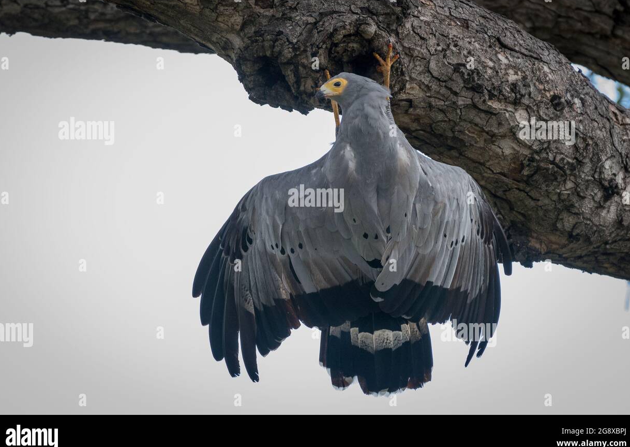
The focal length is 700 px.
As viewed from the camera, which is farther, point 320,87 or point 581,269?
point 581,269

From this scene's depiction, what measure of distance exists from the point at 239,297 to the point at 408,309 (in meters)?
1.20

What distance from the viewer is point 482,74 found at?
4169 millimetres

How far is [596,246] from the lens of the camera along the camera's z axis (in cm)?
498

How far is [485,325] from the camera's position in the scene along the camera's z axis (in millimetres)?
4441

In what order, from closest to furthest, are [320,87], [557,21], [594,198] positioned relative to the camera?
1. [320,87]
2. [594,198]
3. [557,21]

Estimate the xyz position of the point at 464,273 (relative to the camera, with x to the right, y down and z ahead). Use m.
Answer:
(0.94, 0.31, 4.40)

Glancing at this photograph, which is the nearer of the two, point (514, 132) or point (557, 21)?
point (514, 132)

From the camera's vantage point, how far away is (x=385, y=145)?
365 cm

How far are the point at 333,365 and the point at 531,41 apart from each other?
2.43 metres

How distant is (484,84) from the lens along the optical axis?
164 inches

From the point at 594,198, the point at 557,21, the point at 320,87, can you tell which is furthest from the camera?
the point at 557,21

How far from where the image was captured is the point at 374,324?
174 inches

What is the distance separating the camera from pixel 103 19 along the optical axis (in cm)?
554

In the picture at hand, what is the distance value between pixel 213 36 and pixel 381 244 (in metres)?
1.69

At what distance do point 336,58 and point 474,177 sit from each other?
1.26 meters

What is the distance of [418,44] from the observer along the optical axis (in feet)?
13.4

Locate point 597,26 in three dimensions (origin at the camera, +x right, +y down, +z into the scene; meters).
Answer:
(2.23, -1.55, 5.49)

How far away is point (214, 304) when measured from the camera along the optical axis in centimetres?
469

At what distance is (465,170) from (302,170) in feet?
3.68

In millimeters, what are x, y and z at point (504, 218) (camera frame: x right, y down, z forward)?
(1309, -36, 4822)

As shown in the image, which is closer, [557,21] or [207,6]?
[207,6]

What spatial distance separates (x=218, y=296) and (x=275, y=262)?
568 mm
